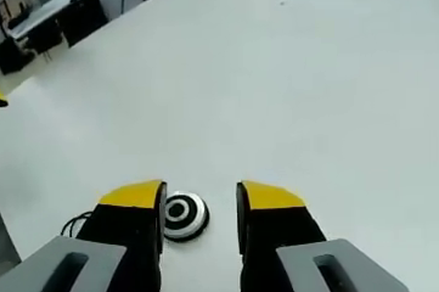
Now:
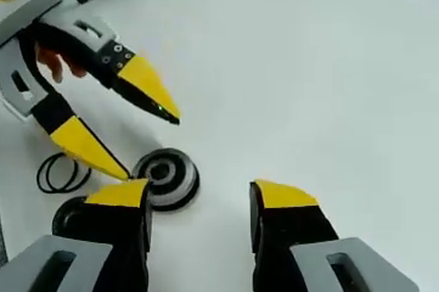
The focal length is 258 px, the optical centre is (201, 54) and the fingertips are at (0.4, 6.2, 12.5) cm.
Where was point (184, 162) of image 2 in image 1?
[194, 200]
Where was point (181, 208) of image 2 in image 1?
[197, 238]
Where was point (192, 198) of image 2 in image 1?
[203, 228]
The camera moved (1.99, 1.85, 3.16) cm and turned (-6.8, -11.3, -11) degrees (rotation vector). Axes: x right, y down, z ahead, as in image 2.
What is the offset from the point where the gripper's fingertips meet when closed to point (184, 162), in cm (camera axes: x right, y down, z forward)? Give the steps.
In image 1: (194, 200)
Lens distortion: too large to triangulate
Depth by eye ≈ 14.6 cm
Right of the camera ≈ -1.1 cm
Down from the camera ≈ 6.5 cm
From the fingertips = (right, down, depth) - fingertips = (-1.1, 6.5, 14.6) - (0.4, 6.2, 12.5) = (-1.5, 0.3, 2.1) cm
Would the fingertips close on that exact spot? no
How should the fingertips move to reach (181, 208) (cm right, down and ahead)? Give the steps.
In image 1: (197, 238)
Lens distortion: too large to triangulate
Depth by eye ≈ 13.9 cm
Right of the camera ≈ -1.2 cm
Down from the camera ≈ 9.6 cm
From the fingertips = (right, down, depth) - fingertips = (-1.2, 9.6, 13.9) - (0.4, 6.2, 12.5) = (-1.6, 3.4, 1.4) cm
Would the fingertips close on that exact spot? no
